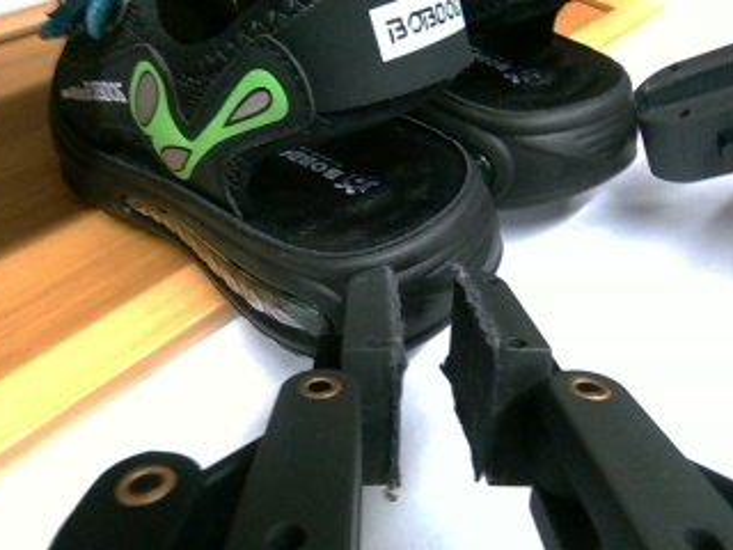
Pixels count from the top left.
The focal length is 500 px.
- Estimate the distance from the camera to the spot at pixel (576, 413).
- 6.2 cm
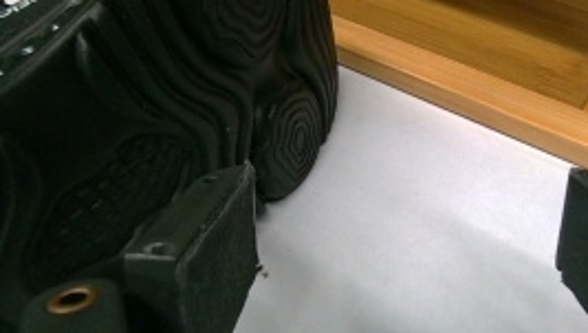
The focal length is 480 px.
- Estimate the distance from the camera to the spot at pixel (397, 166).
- 17.0 cm
